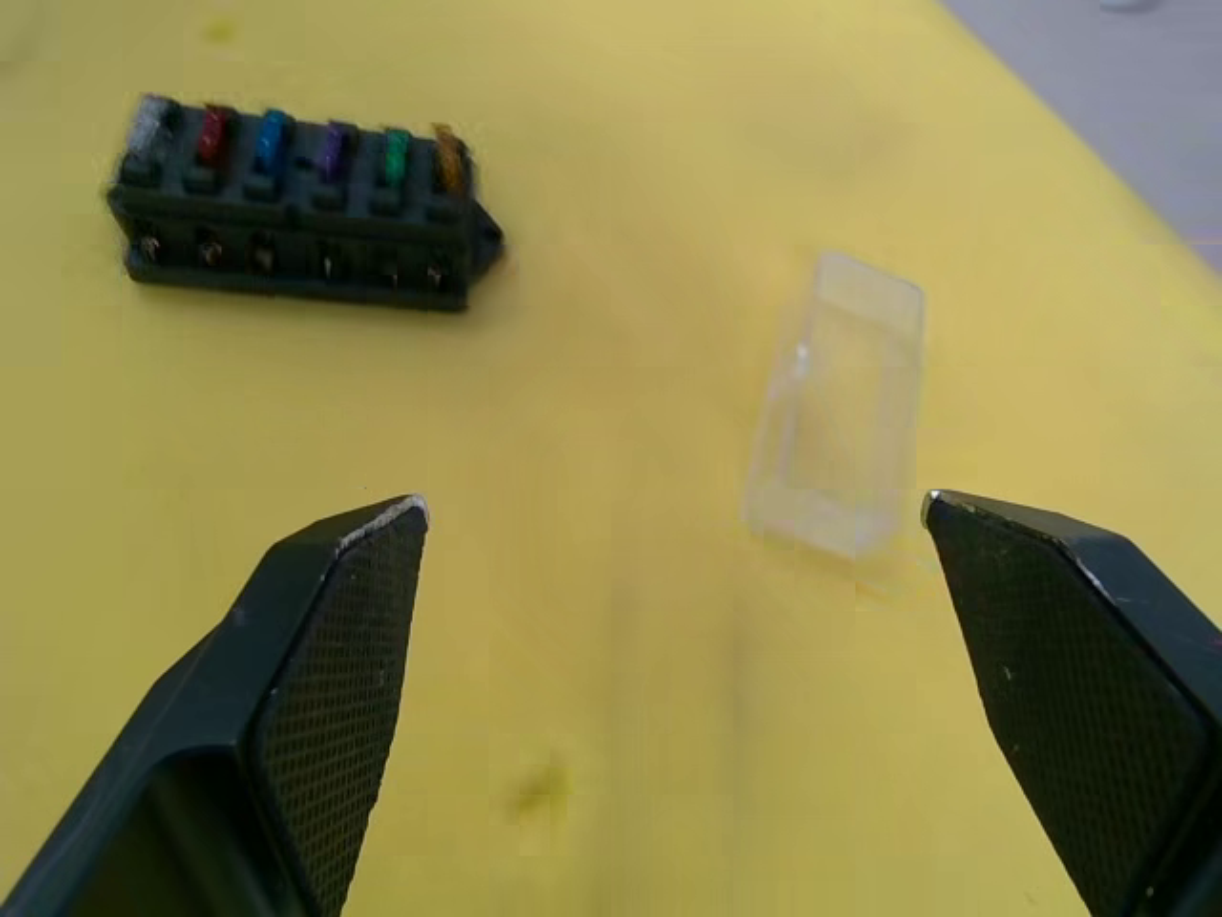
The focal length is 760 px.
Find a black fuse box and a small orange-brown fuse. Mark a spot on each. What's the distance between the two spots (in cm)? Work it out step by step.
Black fuse box: pixel (226, 199), depth ~ 19.0 cm
Small orange-brown fuse: pixel (447, 144), depth ~ 20.3 cm
Offset in the image plane ~ 5.7 cm
Depth offset = 20.3 - 19.0 = 1.3 cm
Total distance = sqrt(offset in the image plane**2 + depth offset**2) = sqrt(5.7**2 + 1.3**2) = 5.8 cm
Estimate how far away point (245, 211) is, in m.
0.192
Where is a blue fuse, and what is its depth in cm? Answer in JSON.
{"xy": [273, 132], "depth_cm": 19.6}
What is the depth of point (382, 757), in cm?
8.2
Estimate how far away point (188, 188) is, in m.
0.189
